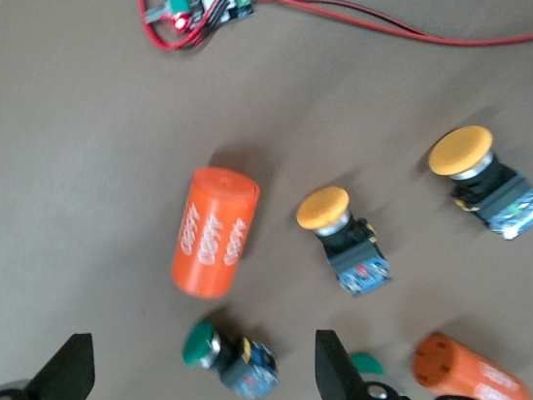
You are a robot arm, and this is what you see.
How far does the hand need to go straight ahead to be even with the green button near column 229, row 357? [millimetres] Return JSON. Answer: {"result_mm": 142}
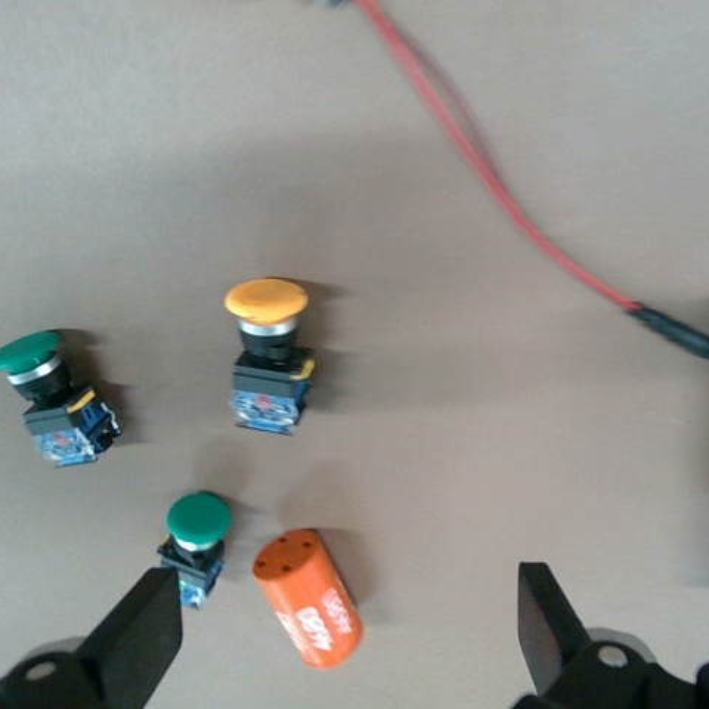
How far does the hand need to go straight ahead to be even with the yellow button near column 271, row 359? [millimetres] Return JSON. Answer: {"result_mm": 133}
